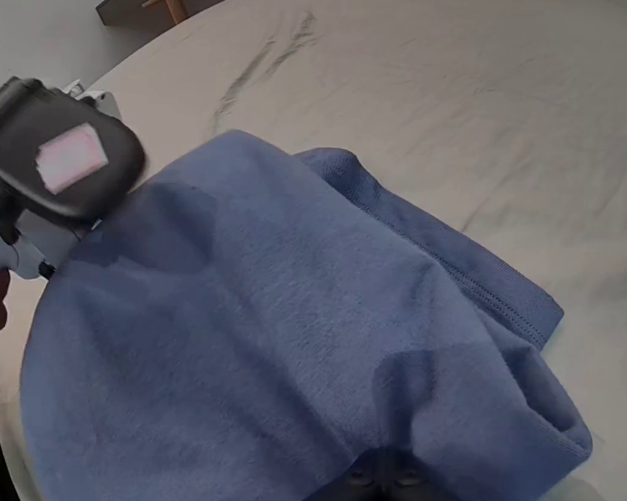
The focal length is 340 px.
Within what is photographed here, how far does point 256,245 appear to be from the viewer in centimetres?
14.4

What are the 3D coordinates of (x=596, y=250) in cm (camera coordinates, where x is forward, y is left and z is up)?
(12.9, -13.6, 0.6)

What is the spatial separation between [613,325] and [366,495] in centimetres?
12.6

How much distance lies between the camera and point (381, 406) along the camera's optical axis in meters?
0.102

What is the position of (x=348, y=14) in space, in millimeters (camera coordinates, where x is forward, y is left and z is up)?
(438, -30, 350)

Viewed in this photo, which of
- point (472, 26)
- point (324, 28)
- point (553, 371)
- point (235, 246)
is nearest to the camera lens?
point (553, 371)

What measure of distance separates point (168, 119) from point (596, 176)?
1.287ft

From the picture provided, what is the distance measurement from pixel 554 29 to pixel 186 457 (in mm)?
540

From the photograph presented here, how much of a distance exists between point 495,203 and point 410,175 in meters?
0.051

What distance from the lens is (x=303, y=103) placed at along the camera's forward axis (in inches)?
10.92

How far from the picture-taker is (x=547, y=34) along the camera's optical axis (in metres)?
0.298

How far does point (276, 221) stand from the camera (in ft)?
0.478

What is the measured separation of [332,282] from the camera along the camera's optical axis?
0.127 m

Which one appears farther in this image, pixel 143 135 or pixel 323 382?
pixel 143 135

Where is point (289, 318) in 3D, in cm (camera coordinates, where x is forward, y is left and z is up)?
(12.8, 0.9, -2.5)

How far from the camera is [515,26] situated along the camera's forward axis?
0.322 meters

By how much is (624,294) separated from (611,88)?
23.8 centimetres

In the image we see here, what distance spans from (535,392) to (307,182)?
0.126m

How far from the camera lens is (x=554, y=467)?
0.073m

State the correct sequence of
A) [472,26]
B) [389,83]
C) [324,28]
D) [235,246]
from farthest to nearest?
[324,28], [472,26], [389,83], [235,246]

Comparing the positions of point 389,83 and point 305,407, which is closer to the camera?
point 305,407

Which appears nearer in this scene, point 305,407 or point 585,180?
point 305,407

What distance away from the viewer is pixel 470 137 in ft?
0.655
